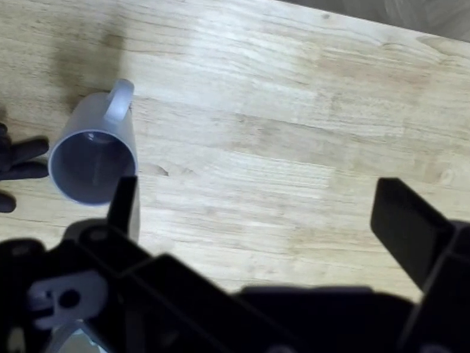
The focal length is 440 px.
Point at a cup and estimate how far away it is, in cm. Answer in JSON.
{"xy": [93, 155], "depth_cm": 50.8}
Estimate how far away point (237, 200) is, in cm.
59.7
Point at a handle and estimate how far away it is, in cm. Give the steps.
Location: (120, 95)
Endpoints: (112, 121), (125, 79)
Size in pixels = sqrt((125 - 112)^2 + (121 - 79)^2) = 44 px
True size: about 4.2 cm
Depth = focal length * true size / size in pixels = 440 * 4.2 / 44 = 42.0 cm
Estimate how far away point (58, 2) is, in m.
0.470
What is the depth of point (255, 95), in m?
0.533
